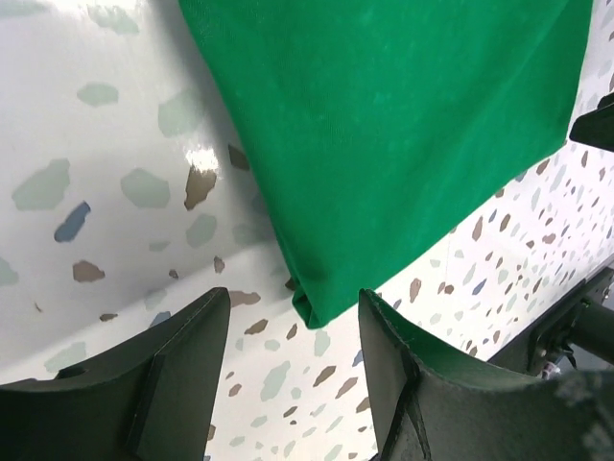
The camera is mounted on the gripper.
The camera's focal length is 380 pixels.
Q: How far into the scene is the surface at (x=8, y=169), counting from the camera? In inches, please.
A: 4.5 inches
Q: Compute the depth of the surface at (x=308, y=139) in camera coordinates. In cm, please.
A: 14.9 centimetres
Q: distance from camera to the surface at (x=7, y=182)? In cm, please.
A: 11.4 centimetres
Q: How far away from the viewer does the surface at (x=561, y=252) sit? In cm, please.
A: 41.5 centimetres
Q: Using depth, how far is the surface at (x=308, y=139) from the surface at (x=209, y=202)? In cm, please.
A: 4.8 centimetres
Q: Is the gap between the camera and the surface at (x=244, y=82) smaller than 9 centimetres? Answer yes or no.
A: No
